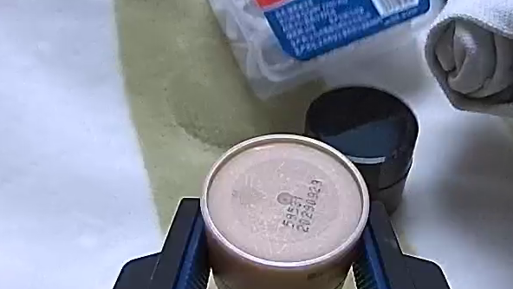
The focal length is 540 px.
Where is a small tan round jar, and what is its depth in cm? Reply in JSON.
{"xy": [283, 220], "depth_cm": 10.3}
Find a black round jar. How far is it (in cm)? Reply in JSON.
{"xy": [365, 141], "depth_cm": 15.3}
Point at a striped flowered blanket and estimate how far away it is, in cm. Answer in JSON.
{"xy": [4, 36], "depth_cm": 16.0}
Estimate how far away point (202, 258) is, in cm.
10.0
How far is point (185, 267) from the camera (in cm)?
9.2
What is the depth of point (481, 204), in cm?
16.8
